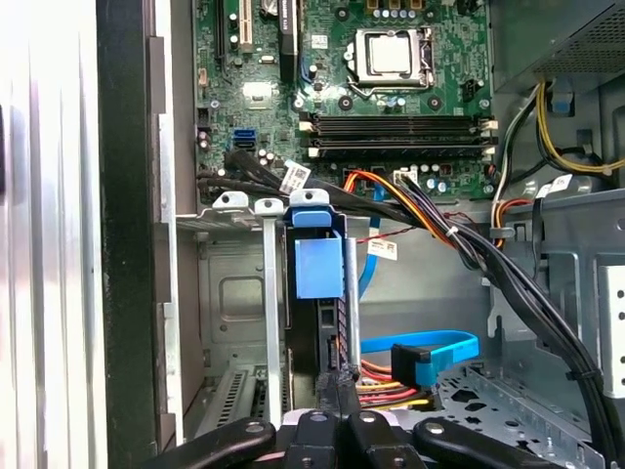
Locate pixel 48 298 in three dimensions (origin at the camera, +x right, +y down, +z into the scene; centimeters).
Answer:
(-21.3, 4.7, 31.1)

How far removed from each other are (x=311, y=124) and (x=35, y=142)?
0.225m

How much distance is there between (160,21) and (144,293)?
0.363 ft

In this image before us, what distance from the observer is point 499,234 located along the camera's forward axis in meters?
0.296

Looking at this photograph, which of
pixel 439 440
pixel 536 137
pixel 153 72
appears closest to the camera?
pixel 439 440

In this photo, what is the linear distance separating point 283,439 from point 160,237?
90 mm

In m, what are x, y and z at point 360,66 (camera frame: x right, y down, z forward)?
(0.040, -0.140, 0.311)

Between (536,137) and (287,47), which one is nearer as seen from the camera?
(287,47)

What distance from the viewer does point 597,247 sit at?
221 millimetres

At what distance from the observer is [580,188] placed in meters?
0.310

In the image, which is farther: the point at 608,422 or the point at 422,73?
the point at 422,73

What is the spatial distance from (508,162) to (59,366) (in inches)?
16.00

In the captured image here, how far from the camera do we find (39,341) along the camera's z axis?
0.310m

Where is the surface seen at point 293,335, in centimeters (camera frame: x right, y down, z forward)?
(-0.8, 4.3, 17.3)

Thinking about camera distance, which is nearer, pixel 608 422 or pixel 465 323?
pixel 608 422

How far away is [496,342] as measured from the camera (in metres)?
0.334

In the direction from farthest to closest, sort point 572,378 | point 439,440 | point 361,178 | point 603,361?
point 361,178
point 572,378
point 603,361
point 439,440

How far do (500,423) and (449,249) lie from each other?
145mm

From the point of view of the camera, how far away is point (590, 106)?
1.124ft

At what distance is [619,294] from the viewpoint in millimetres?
175

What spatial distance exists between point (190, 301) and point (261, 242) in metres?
0.074

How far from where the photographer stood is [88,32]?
0.316 meters

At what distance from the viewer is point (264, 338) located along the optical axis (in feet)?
1.044
